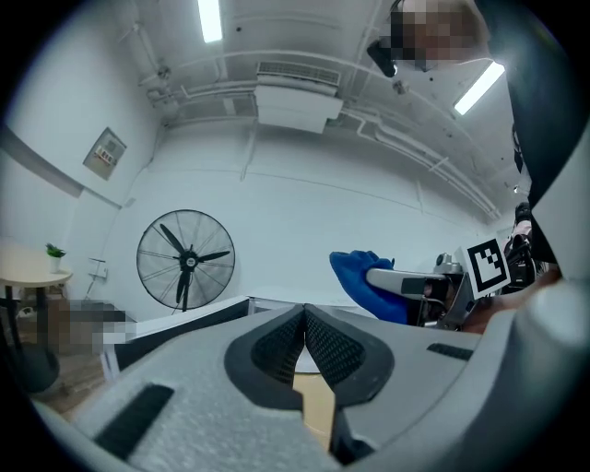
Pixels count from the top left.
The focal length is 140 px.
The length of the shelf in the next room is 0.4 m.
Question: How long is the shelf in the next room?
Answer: 0.4 m

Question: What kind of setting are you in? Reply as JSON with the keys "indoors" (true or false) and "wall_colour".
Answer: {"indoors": true, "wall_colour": "white"}

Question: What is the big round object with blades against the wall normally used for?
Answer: It is normally used to move air around and keep a room cool.

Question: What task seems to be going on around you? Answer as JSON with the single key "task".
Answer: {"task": "handling a blue cloth-like item with a gripper"}

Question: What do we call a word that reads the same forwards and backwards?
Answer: A word that reads the same in both directions is called a palindrome.

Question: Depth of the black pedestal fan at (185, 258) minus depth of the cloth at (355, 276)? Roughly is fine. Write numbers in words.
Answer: sixty-nine centimetres

